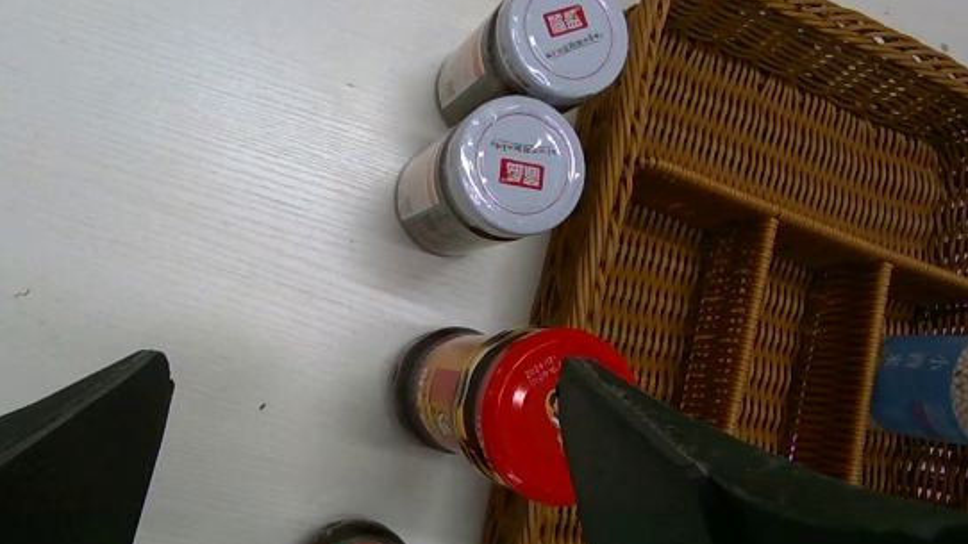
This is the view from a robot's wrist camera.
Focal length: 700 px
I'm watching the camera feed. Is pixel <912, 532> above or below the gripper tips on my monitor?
below

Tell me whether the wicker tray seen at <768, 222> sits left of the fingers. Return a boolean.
false

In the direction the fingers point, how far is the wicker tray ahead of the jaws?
190 mm

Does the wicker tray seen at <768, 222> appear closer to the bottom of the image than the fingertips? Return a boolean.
false

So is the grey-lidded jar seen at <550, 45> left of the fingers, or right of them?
right

